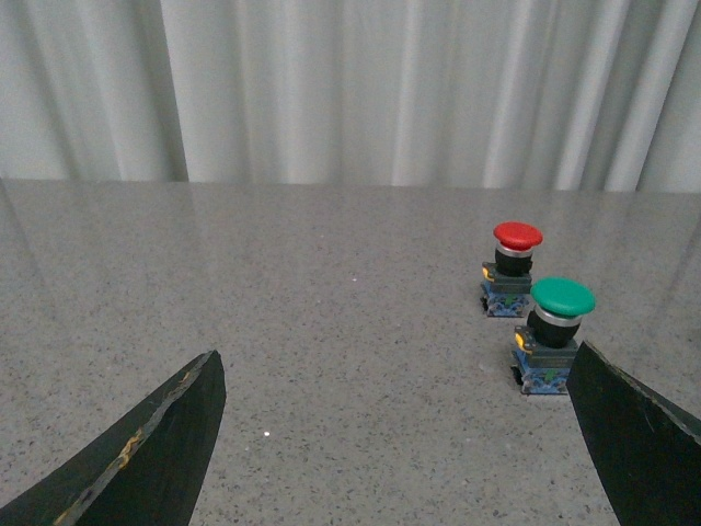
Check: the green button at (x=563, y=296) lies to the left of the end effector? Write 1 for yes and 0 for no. 0
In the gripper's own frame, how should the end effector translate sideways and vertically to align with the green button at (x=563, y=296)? 12.0 centimeters to the right, 8.0 centimeters down
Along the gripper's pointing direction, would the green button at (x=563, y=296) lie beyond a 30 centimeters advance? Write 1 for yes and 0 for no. 0
